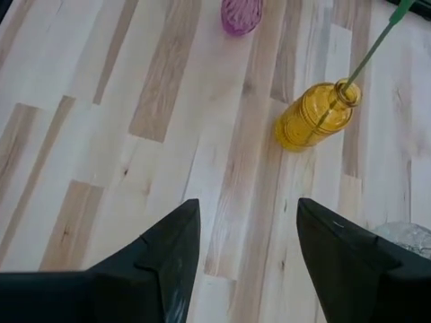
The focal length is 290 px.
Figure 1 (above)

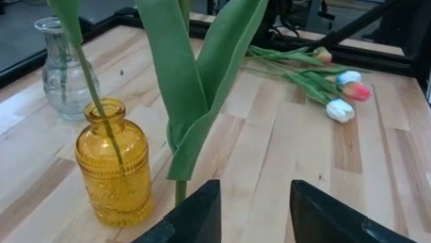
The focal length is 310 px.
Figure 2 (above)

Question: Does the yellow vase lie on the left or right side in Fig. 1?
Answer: right

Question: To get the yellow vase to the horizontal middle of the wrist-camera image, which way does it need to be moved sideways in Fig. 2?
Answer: right

